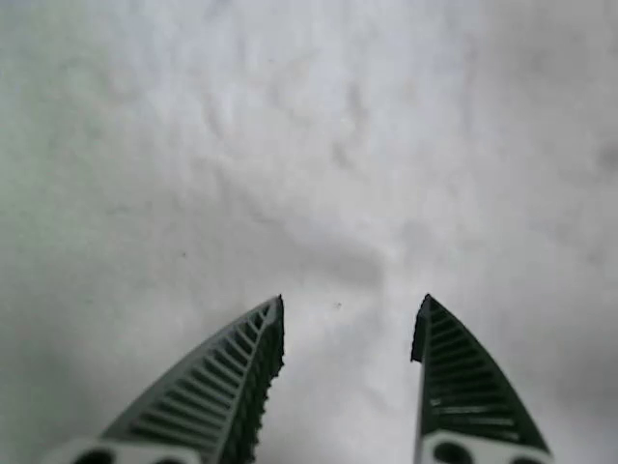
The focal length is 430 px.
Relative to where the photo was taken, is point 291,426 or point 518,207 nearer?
point 518,207

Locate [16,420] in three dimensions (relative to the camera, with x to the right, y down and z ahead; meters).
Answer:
(-0.111, 0.070, 0.164)

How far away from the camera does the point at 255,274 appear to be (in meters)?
0.143

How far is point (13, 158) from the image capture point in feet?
0.467

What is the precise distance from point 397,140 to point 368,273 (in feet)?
0.138

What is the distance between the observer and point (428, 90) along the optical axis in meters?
0.127

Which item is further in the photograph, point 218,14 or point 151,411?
point 218,14

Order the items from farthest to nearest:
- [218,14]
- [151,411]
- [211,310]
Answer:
[211,310], [218,14], [151,411]

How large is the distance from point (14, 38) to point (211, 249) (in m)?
0.089

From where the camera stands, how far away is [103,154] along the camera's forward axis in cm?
13.9

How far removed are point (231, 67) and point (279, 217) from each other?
47 mm

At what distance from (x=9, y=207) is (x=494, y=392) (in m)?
0.155

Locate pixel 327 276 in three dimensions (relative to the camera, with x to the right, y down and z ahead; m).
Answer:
(0.006, 0.014, 0.141)

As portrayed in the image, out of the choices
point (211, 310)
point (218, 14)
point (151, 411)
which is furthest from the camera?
point (211, 310)

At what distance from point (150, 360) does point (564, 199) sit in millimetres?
144

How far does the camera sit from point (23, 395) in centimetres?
16.2

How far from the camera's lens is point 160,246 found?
144 millimetres

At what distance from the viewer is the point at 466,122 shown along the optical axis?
12.7 cm

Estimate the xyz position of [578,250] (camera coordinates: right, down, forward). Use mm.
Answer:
(81, 5, 132)

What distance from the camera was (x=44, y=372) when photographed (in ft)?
0.521

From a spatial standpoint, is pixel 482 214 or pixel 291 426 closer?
pixel 482 214

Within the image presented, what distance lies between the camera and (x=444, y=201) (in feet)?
0.436
